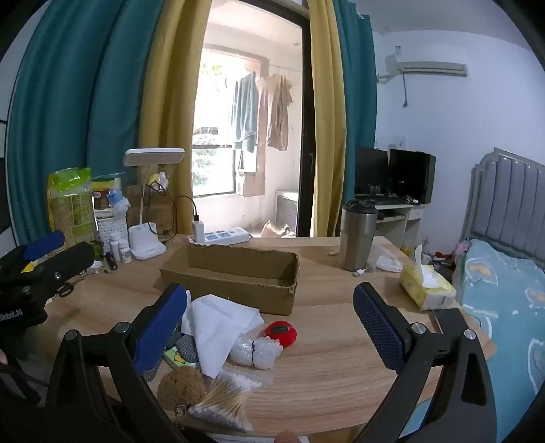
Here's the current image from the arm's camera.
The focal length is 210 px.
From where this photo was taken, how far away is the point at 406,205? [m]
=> 1.355 m
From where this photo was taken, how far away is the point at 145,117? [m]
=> 0.600 m
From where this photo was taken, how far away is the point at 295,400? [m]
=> 0.187 m
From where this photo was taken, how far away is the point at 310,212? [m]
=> 1.502 m
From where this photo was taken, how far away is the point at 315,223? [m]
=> 1.174 m
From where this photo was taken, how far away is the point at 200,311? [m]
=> 0.270 m
